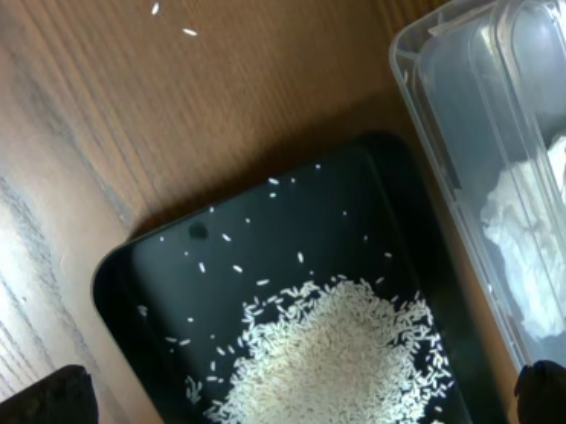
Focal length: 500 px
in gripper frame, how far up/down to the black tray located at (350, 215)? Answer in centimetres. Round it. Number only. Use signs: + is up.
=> -7
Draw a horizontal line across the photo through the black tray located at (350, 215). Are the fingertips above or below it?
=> Below
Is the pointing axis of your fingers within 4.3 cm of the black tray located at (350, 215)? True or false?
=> False
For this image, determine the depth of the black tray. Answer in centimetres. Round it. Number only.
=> 32
